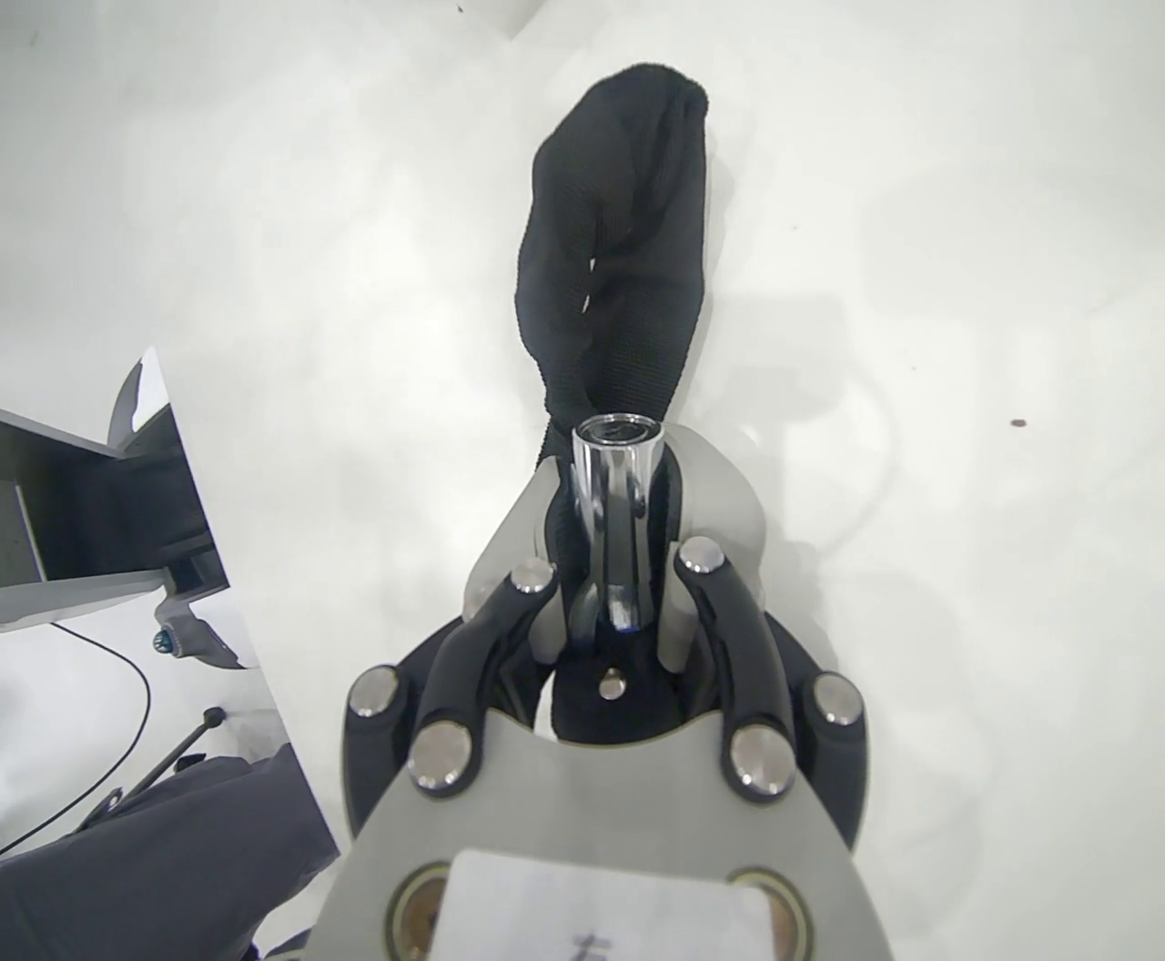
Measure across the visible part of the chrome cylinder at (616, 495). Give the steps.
Real size ≈ 5.4 cm
Edge pixels: (612, 629), (619, 413)
Size in pixels = √((619 - 612)² + (629 - 413)²) = 216 px
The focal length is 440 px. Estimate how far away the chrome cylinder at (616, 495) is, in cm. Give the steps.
Distance = focal length × real size / size in pixels = 440 × 5.4 / 216 = 11.0 cm
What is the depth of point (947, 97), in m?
0.112
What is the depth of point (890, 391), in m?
0.123
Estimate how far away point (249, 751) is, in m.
1.261
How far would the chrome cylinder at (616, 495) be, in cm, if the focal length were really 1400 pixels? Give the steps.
Distance = focal length × real size / size in pixels = 1400 × 5.4 / 216 = 35.0 cm
